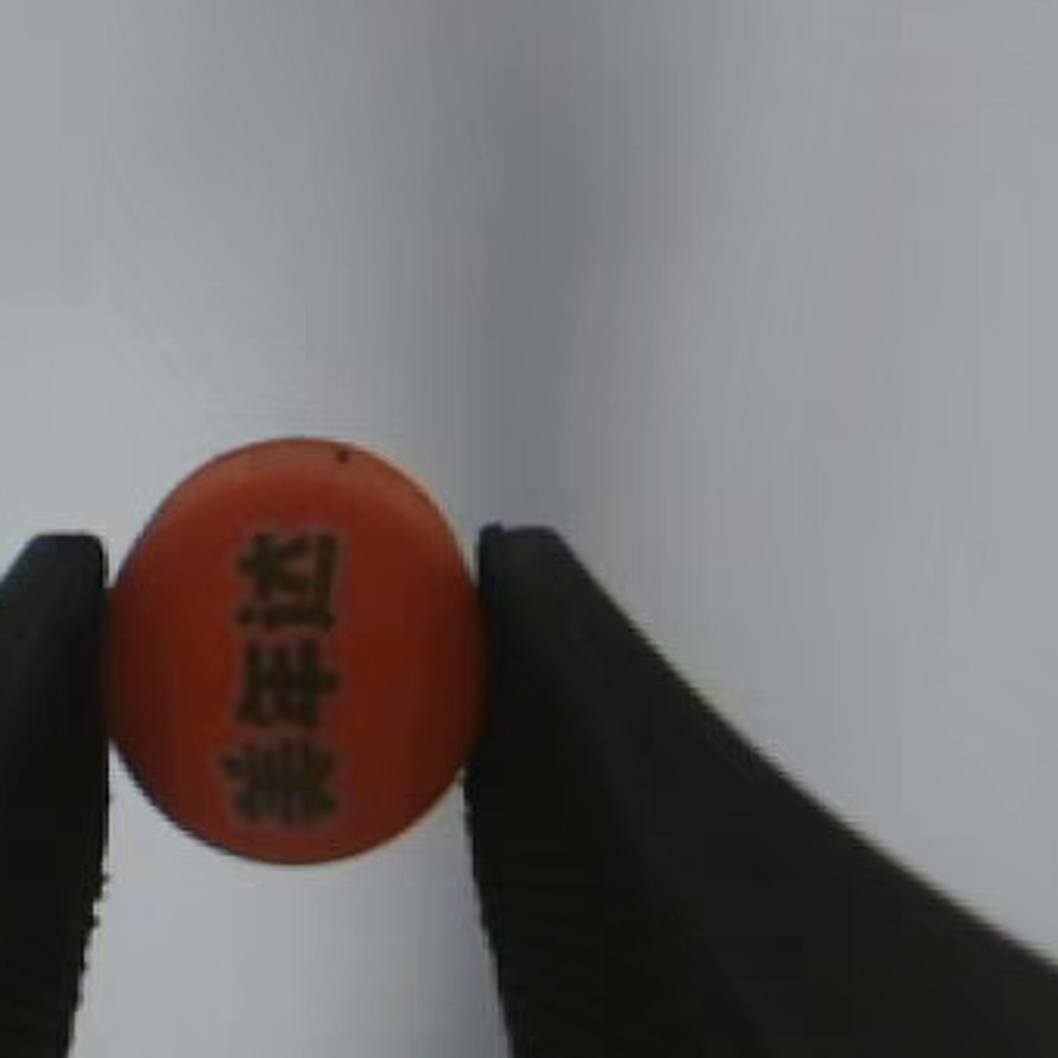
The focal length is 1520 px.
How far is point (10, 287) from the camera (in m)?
0.311
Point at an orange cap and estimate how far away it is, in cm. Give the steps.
Position in the image: (297, 645)
Edge pixels: (294, 440), (294, 863)
Apparent size = 863 − 440 = 423 px
Physical size ≈ 3.1 cm
Depth = focal length × physical size ÷ apparent size = 1520 × 3.1 ÷ 423 = 11.1 cm
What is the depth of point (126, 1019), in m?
0.326
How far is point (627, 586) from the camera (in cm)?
32.1
